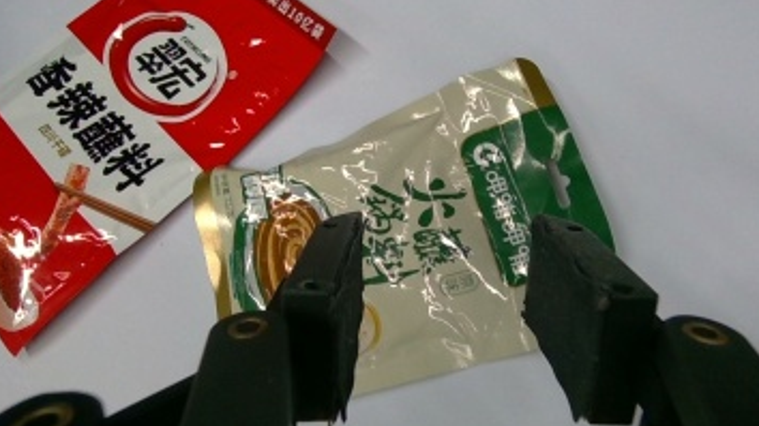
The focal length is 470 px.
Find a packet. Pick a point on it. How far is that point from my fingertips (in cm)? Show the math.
Where the fingertips would meet: at (437, 241), depth ≈ 11.2 cm
Packet: at (429, 247), depth ≈ 20.7 cm
Ahead = object depth − fingertip depth = 20.7 − 11.2 = 9.5 cm
Right of the fingertips ≈ 0.4 cm
Down from the fingertips ≈ 0.8 cm
Total distance = √(ahead² + right² + down²) = √(9.5² + 0.4² + 0.8²) = 9.5 cm
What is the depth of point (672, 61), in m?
0.229
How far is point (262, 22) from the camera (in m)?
0.261
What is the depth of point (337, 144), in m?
0.232
